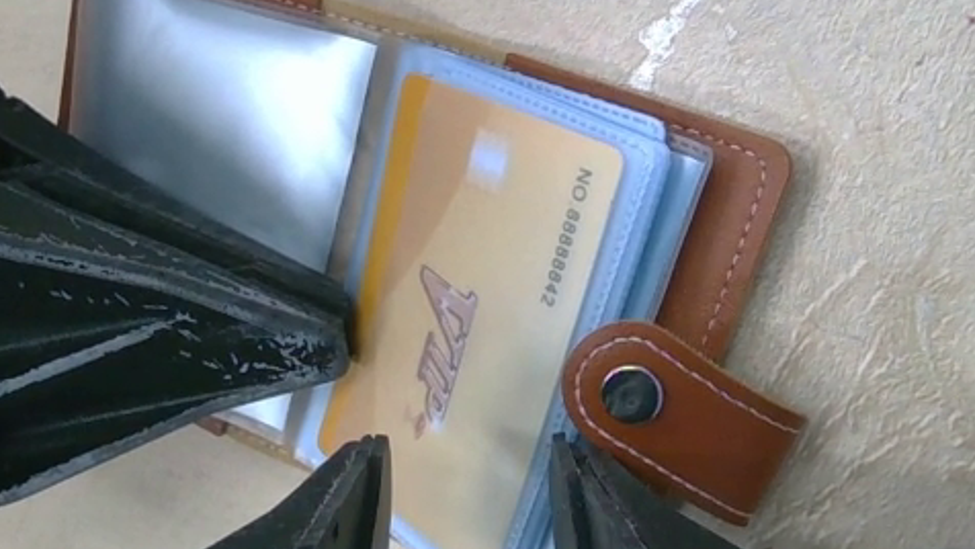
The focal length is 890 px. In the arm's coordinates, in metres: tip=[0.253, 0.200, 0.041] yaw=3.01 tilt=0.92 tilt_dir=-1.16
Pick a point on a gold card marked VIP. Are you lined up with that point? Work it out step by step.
Gold card marked VIP: pixel (500, 181)
Going straight down, the gripper lands at: (525, 403)
Error right in the image ≈ -0.004 m
Error up in the image ≈ 0.040 m
Image right, in the arm's axes = (cos(yaw), sin(yaw)) = (cos(3.01), sin(3.01)) = (-0.991, 0.131)
Image up, in the arm's axes = (-sin(yaw), cos(yaw)) = (-0.131, -0.991)
Move = error right · image right + error up · image up = -0.004 · (-0.991, 0.131) + 0.040 · (-0.131, -0.991) = (-0.001, -0.040) m
New position = tip + move = (0.253, 0.200) + (-0.001, -0.040) = (0.252, 0.160) m
Length of the move = √((-0.001)² + (-0.040)²) = 0.040 m
Lined up (within 0.02 m)? 0.040 ≥ 0.02, so no
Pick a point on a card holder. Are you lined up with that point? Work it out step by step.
Card holder: pixel (705, 447)
Going straight down, the gripper lands at: (525, 403)
Error right in the image ≈ 0.035 m
Error up in the image ≈ -0.002 m
Image right, in the arm's axes = (cos(yaw), sin(yaw)) = (cos(3.01), sin(3.01)) = (-0.991, 0.131)
Image up, in the arm's axes = (-sin(yaw), cos(yaw)) = (-0.131, -0.991)
Move = error right · image right + error up · image up = 0.035 · (-0.991, 0.131) + (-0.002) · (-0.131, -0.991) = (-0.034, 0.007) m
New position = tip + move = (0.253, 0.200) + (-0.034, 0.007) = (0.219, 0.207) m
Length of the move = √((-0.034)² + 0.007²) = 0.035 m
Lined up (within 0.02 m)? 0.035 ≥ 0.02, so no
